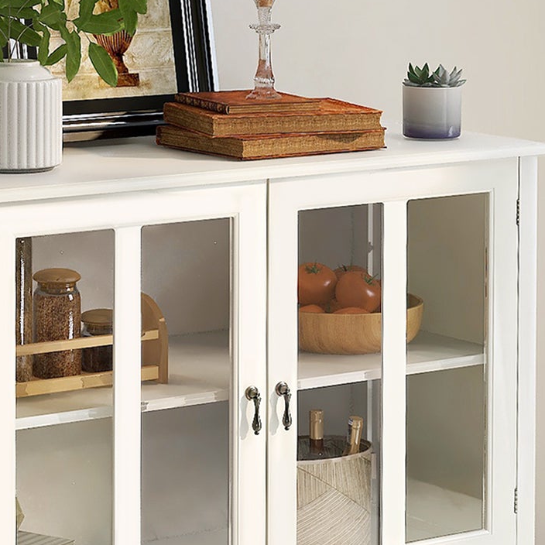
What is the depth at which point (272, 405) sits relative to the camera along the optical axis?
265 cm

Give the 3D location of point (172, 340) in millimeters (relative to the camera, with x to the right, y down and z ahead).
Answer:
(-150, 101, 2547)

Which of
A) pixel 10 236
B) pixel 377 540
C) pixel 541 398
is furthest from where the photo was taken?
pixel 541 398

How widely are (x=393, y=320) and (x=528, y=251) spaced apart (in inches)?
11.5

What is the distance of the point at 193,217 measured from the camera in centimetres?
254

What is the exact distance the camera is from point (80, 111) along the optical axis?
2802 mm

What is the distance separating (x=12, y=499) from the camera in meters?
2.39

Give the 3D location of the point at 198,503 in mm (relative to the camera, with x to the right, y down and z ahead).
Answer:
(-112, 352, 2570)

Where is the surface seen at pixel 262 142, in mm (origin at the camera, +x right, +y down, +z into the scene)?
(-15, -199, 2636)

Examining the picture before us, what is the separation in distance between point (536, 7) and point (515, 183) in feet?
2.20

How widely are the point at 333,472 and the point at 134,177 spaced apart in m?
0.61

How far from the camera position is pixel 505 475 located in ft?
9.61

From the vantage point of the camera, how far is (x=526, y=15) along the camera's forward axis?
11.2 ft

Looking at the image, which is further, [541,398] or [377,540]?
[541,398]

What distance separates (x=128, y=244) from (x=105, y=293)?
8 centimetres

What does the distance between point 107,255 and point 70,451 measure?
29 centimetres

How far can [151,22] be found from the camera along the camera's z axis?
289 centimetres

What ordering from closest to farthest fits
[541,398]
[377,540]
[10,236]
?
[10,236]
[377,540]
[541,398]

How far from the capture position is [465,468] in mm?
2889

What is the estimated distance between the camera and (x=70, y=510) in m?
2.45

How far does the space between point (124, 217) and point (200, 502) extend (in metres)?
0.46

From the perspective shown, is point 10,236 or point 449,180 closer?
point 10,236

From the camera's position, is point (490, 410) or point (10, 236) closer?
point (10, 236)
